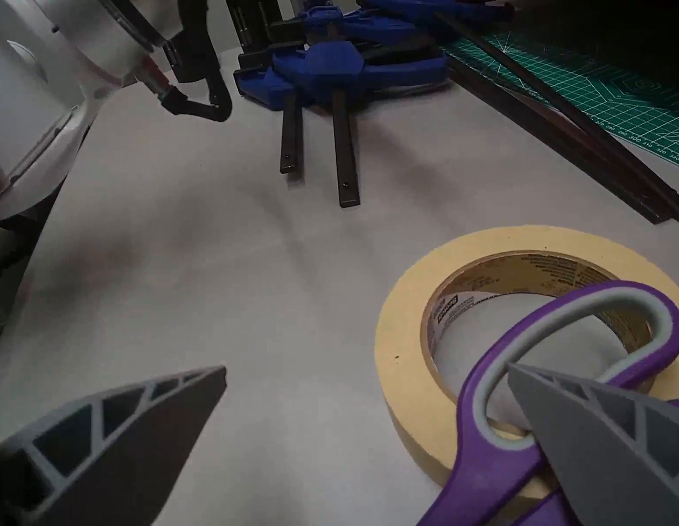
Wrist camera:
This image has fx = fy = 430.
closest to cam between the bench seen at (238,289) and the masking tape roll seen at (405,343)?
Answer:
the masking tape roll
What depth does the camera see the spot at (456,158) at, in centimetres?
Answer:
roughly 27.9 centimetres
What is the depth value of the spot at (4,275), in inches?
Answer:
roughly 53.1 inches
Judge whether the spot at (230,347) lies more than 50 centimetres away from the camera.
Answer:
no
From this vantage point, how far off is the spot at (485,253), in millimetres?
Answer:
roughly 175 millimetres
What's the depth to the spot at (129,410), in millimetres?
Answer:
roughly 83 millimetres
